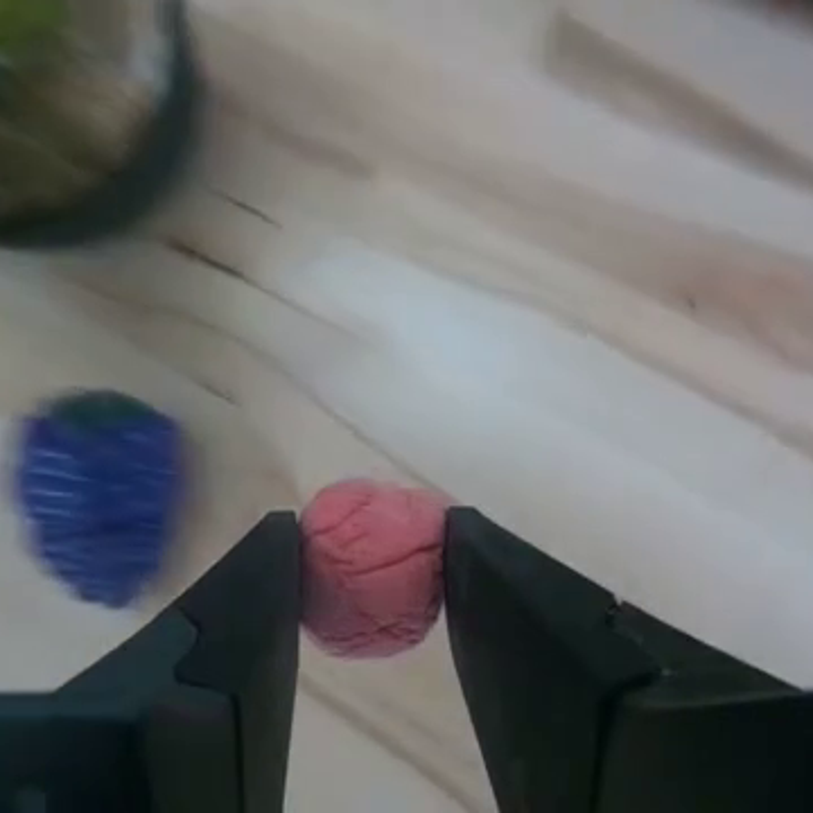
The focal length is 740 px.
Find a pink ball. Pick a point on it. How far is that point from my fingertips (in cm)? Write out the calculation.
Where the fingertips would meet: at (373, 536), depth: about 10.9 cm
Pink ball: at (371, 520), depth: about 10.0 cm
Forward = object depth - fingertip depth = 10.0 - 10.9 = -0.9 cm
Right of the fingertips: about -0.1 cm
Down from the fingertips: about -0.4 cm
Straight-line distance = sqrt(forward^2 + right^2 + down^2) = sqrt((-0.9)^2 + (-0.1)^2 + (-0.4)^2) = 1.0 cm
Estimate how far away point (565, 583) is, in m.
0.08
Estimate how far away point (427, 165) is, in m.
0.23
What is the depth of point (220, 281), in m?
0.24
